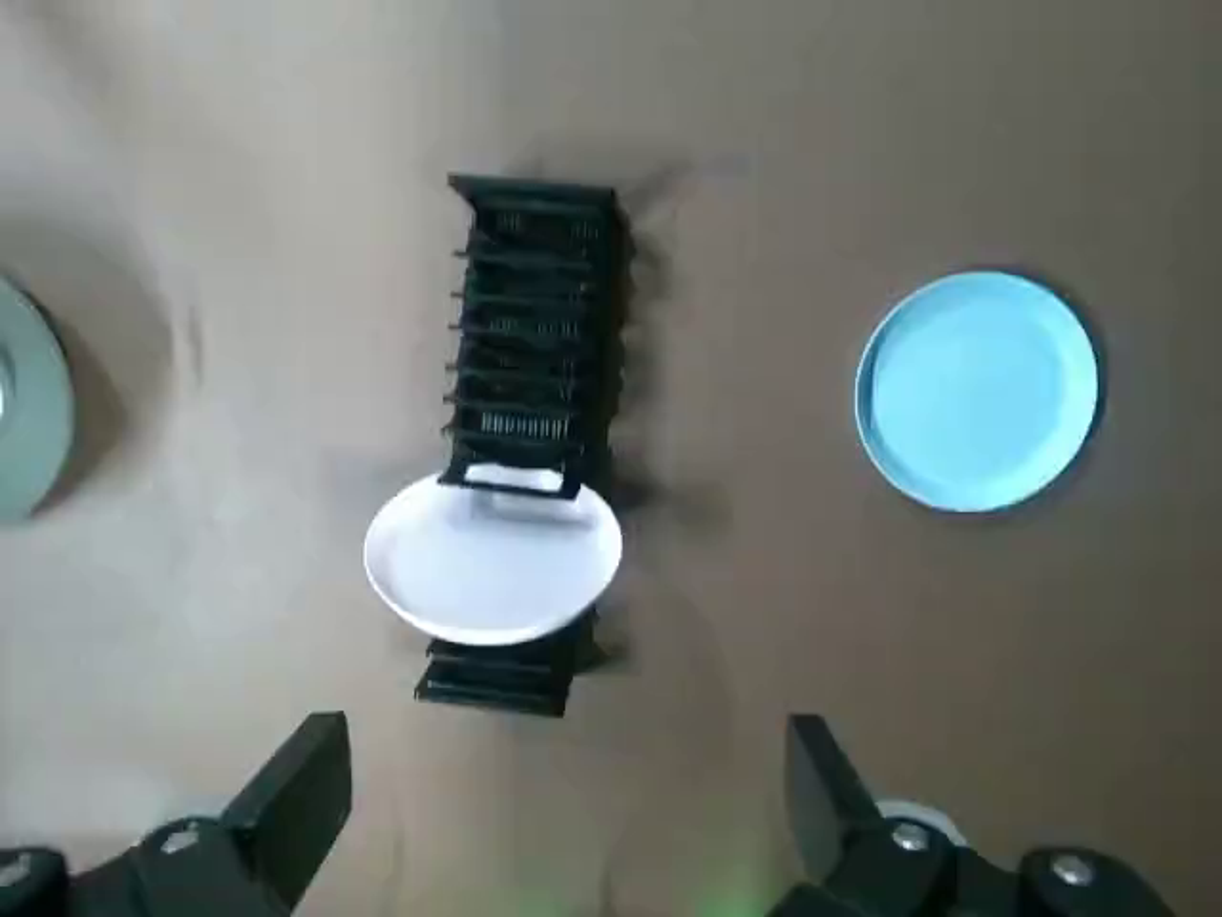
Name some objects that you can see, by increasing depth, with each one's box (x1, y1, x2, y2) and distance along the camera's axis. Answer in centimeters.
1. white plate: [365, 466, 622, 646], 54.5 cm
2. black dish rack: [416, 176, 632, 716], 57.1 cm
3. light blue plate: [0, 279, 74, 522], 58.7 cm
4. white plate: [855, 271, 1100, 512], 58.9 cm

